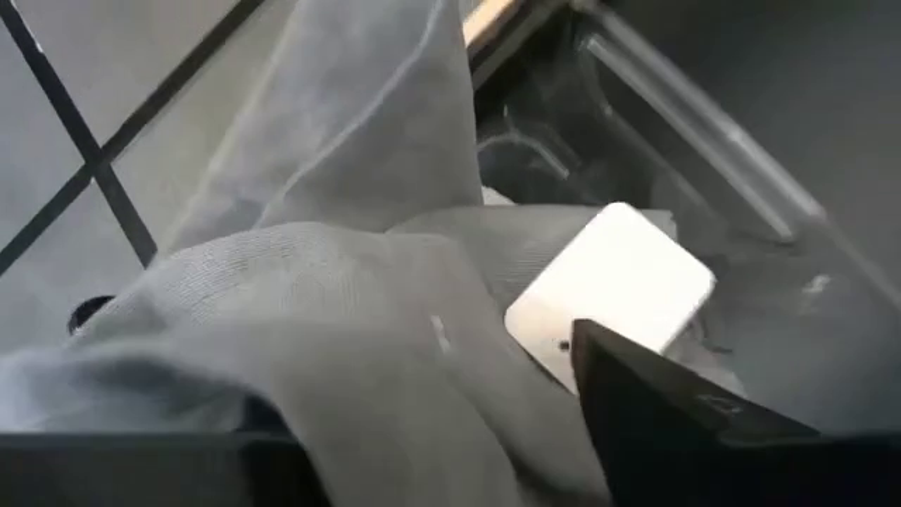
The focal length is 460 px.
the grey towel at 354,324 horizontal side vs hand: Left.
